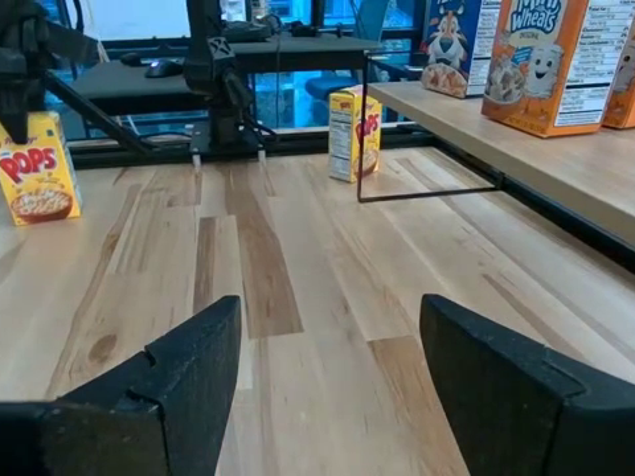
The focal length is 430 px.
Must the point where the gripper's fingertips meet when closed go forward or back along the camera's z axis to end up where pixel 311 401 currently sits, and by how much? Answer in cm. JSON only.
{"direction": "forward", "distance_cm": 16.9}

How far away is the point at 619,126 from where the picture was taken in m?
0.303

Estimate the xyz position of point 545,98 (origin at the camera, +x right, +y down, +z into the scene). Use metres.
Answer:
(0.145, -0.089, 0.278)

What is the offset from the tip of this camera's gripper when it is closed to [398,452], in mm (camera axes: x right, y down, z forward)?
(42, 105, 139)

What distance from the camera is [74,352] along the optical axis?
1.022 feet

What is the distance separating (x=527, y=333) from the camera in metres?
0.341

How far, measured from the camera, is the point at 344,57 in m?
1.090

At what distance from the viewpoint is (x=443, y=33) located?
0.415 m

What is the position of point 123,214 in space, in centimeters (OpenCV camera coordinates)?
(-24.4, -2.9, 52.5)

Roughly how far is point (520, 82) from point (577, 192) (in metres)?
0.120

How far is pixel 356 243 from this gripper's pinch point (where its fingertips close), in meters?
0.360

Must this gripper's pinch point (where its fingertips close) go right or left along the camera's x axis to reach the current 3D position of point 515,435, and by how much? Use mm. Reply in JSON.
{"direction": "right", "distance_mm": 27}

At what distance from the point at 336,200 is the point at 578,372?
0.507 m

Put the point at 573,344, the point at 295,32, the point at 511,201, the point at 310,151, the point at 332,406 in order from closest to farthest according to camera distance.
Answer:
the point at 332,406
the point at 573,344
the point at 511,201
the point at 310,151
the point at 295,32

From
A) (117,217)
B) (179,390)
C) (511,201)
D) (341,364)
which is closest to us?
(179,390)

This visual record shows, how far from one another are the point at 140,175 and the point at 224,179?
136mm

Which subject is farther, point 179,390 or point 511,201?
point 511,201

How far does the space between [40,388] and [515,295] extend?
1.257ft

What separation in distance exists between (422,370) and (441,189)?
35.8cm

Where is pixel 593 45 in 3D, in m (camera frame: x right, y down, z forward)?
(0.162, -0.114, 0.259)

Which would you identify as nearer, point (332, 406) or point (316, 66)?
point (332, 406)

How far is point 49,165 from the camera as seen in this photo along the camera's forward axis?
1.567 feet

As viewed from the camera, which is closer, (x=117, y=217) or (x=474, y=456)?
(x=474, y=456)

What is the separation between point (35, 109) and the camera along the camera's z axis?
0.470 m

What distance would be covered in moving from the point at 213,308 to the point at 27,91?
478 mm

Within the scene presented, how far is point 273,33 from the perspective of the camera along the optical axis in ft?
4.297

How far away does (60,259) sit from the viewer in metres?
0.427
